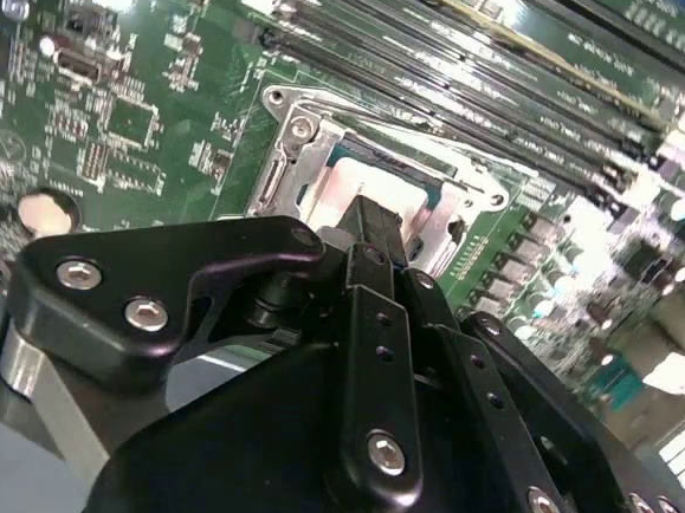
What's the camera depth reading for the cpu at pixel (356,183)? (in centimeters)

17.6 centimeters

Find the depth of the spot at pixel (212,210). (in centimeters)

18.9 centimeters

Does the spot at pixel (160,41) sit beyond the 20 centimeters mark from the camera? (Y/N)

N

